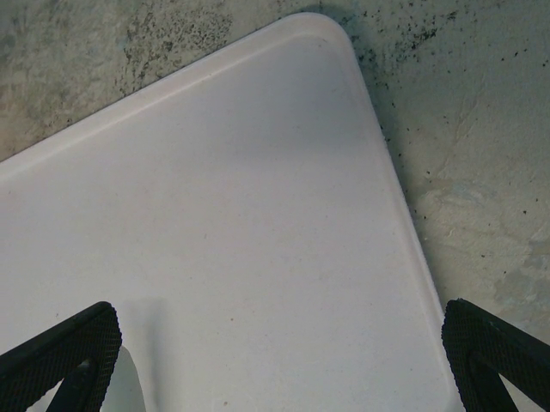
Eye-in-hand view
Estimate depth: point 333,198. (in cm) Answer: 21.1cm
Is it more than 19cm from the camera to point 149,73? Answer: yes
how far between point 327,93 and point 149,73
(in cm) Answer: 14.6cm
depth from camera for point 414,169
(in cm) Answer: 19.8cm
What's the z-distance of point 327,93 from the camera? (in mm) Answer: 217mm
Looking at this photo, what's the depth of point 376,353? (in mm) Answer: 197mm
